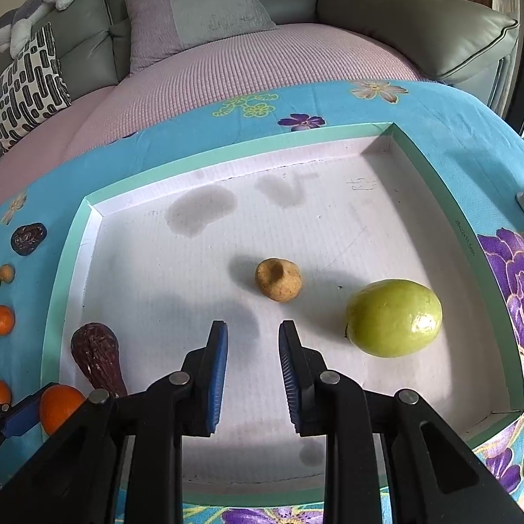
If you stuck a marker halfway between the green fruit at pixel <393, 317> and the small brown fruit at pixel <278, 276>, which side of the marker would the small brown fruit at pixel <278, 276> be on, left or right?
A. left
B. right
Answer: A
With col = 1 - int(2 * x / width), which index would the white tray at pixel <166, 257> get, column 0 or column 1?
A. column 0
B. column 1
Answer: B
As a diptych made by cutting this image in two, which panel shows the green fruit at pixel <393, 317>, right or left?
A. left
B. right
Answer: B
